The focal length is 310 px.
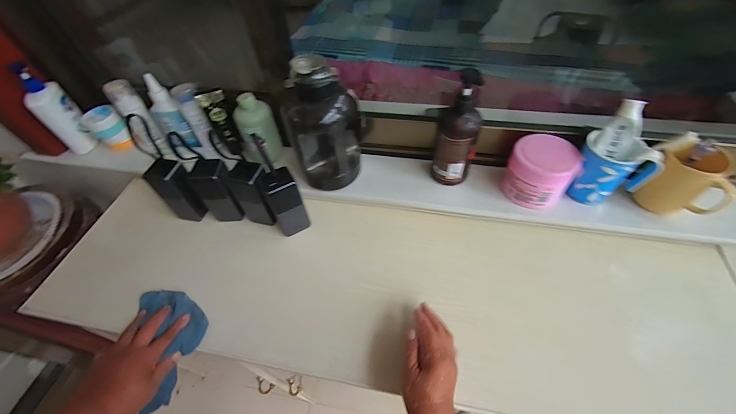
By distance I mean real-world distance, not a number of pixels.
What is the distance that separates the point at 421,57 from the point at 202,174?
1379 millimetres

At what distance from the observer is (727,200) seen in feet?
1.48

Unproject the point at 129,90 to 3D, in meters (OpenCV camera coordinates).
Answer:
(-0.500, -0.245, 0.655)

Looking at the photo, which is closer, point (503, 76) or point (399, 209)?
point (399, 209)

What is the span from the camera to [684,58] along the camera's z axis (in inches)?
54.59

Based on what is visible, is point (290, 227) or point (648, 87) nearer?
point (290, 227)

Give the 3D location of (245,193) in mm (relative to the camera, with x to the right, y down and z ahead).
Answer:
(-212, -24, 541)

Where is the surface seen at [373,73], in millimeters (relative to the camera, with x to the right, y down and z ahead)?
(29, -676, 1580)

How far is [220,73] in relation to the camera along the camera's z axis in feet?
2.42

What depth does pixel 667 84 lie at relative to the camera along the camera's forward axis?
1368 millimetres

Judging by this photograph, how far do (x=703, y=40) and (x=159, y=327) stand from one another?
2185 mm

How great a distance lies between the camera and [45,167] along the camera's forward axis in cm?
68.1

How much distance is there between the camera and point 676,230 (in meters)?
0.51

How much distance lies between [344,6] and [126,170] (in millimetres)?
1845

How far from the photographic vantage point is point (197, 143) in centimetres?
68.1

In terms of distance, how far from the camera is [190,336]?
471mm

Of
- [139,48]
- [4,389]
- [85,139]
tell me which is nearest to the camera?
[85,139]

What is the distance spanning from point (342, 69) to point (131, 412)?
1.49 meters

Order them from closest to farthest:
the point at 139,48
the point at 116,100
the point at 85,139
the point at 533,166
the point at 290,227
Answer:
the point at 533,166, the point at 290,227, the point at 116,100, the point at 85,139, the point at 139,48

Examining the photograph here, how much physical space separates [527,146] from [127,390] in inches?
26.74

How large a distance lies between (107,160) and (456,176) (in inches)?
31.56

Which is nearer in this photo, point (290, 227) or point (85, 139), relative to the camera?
point (290, 227)

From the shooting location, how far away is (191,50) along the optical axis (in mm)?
713
